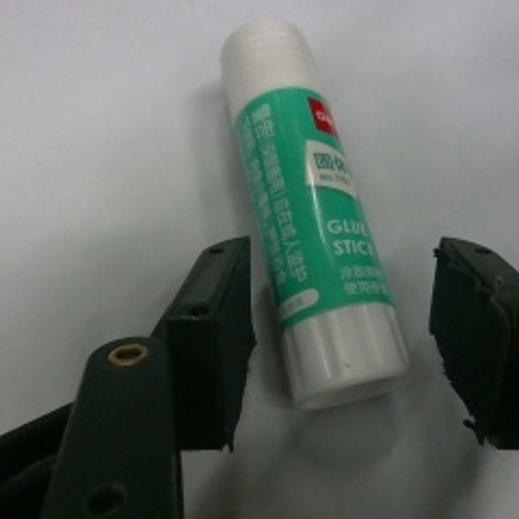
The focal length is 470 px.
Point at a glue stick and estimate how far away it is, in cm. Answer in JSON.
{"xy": [347, 355], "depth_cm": 8.7}
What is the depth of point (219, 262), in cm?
8.5
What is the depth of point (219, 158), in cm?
13.0
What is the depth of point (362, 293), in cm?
9.2
